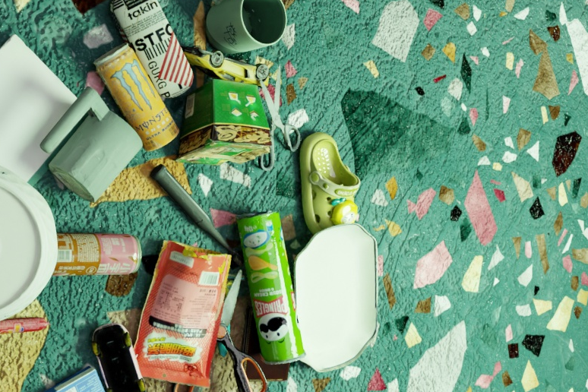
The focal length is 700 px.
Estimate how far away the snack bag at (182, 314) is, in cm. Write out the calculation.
Edges: (195, 246), (168, 381)
Actual span across the view ≈ 20.3 cm
Span in the image = √((195 - 168)² + (381 - 246)²) = 138 px
Depth = focal length · actual span / span in the image = 700 · 20.3 / 138 = 103.0 cm
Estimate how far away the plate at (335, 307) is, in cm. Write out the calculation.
Edges: (335, 225), (335, 369)
Actual span across the view ≈ 24.2 cm
Span in the image = 369 - 225 = 144 px
Depth = focal length · actual span / span in the image = 700 · 24.2 / 144 = 117.6 cm
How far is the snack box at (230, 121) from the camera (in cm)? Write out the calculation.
Edges: (180, 129), (270, 129)
Actual span across the view ≈ 13.3 cm
Span in the image = 270 - 180 = 90 px
Depth = focal length · actual span / span in the image = 700 · 13.3 / 90 = 103.4 cm
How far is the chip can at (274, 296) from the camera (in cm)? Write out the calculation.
Edges: (258, 212), (285, 363)
Actual span across the view ≈ 24.1 cm
Span in the image = √((285 - 258)² + (363 - 212)²) = 153 px
Depth = focal length · actual span / span in the image = 700 · 24.1 / 153 = 110.3 cm
